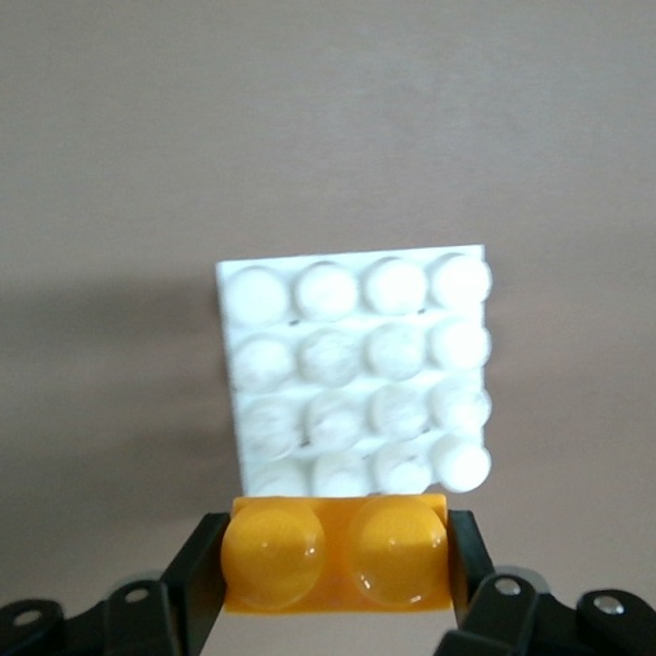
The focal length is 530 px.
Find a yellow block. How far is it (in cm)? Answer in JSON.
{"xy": [301, 554], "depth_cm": 13.8}
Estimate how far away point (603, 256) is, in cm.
27.8
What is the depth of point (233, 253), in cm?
24.4
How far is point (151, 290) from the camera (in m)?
0.241
